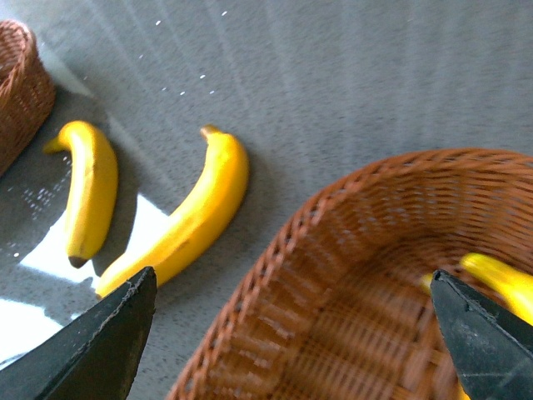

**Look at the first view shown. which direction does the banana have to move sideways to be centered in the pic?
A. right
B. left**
A.

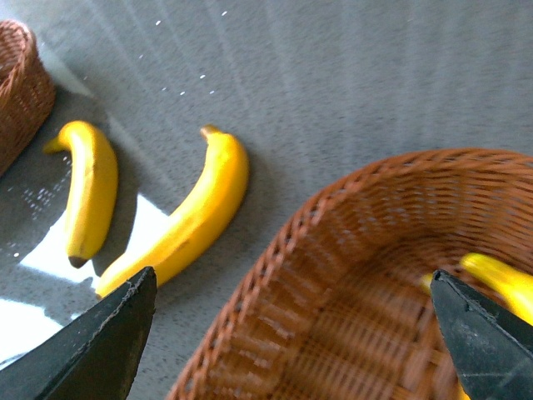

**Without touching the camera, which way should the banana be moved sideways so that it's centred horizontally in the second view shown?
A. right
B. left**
A.

